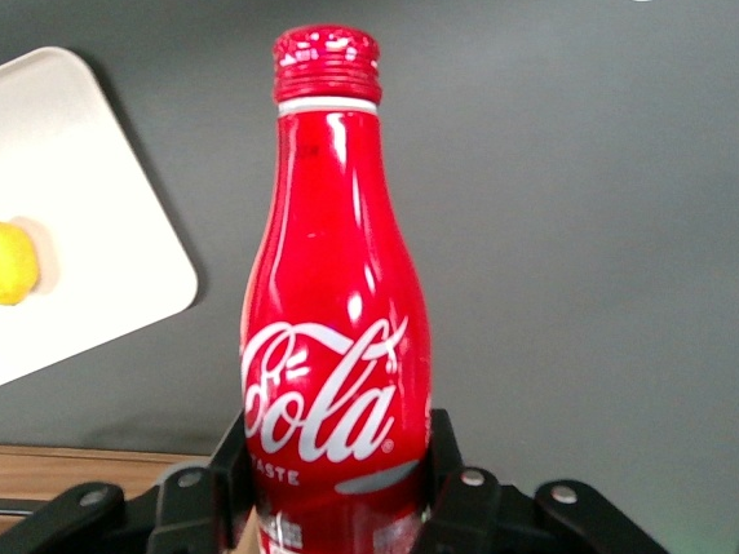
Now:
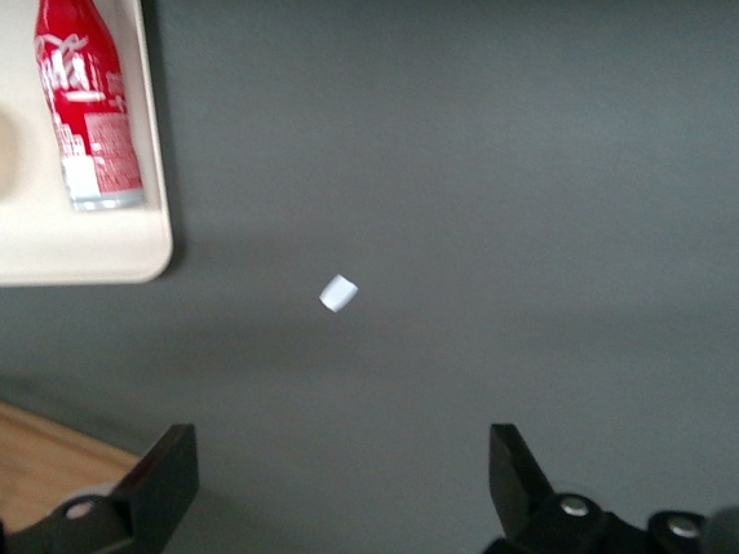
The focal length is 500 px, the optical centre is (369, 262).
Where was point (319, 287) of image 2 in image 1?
hidden
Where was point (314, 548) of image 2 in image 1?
hidden
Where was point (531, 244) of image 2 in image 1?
[477, 167]
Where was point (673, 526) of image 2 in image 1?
on the gripper
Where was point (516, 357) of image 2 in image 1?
[501, 263]
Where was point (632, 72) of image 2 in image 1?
[502, 1]
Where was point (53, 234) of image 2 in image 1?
[102, 300]
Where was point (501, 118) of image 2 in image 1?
[413, 76]
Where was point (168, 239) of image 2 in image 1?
[192, 270]
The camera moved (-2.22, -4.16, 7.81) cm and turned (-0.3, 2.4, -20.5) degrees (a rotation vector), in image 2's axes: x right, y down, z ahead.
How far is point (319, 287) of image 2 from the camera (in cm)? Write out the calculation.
In image 1: hidden, so can't triangulate
Depth ≈ 42.3 cm
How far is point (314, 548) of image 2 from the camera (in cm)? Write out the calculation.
In image 1: hidden, so can't triangulate
Depth ≈ 49.1 cm
